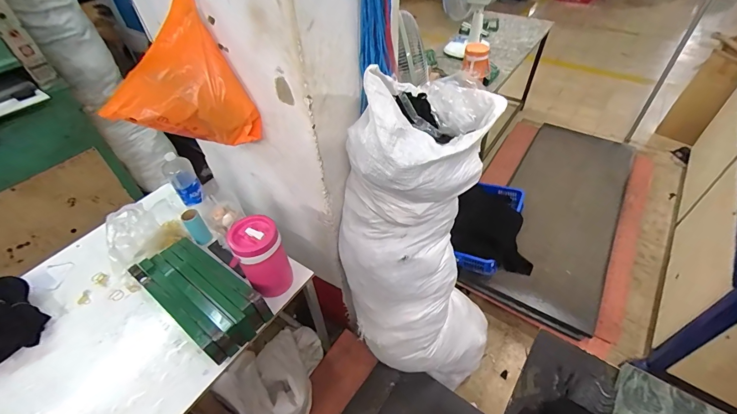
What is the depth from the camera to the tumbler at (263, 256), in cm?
108.0
